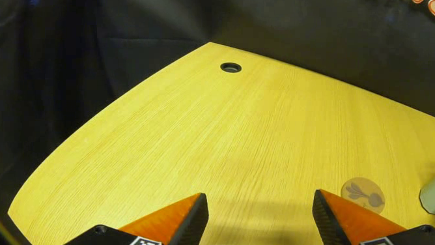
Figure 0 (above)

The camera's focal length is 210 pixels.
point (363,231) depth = 7.5 cm
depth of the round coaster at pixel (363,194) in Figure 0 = 23.9 cm
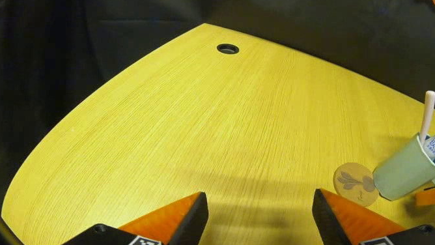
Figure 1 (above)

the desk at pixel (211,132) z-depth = 28.4 cm
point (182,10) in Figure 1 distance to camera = 50.0 cm
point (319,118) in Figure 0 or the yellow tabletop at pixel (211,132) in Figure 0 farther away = Point (319,118) in Figure 0
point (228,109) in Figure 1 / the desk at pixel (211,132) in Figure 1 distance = 5.7 cm
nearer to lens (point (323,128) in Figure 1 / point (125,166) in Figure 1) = Point (125,166) in Figure 1
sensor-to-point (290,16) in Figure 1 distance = 44.7 cm
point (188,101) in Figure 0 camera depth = 37.6 cm
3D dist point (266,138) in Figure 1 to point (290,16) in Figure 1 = 38.4 cm
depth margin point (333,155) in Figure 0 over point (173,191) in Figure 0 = 6.6 cm
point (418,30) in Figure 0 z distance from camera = 29.6 cm
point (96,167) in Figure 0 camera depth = 24.7 cm
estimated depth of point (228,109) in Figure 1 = 32.0 cm
